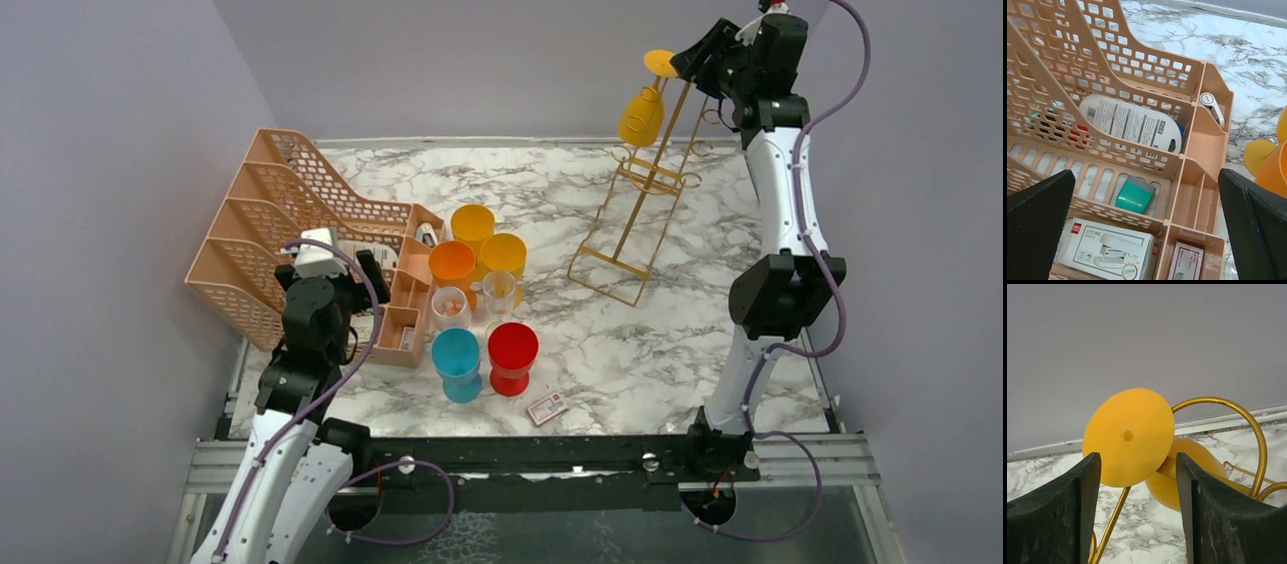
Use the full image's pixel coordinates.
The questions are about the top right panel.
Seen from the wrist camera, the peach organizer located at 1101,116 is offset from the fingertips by 0.076 meters to the left.
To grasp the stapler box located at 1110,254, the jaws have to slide left.
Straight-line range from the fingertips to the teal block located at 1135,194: 0.194 meters.
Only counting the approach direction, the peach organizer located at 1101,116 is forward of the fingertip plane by 0.191 meters.
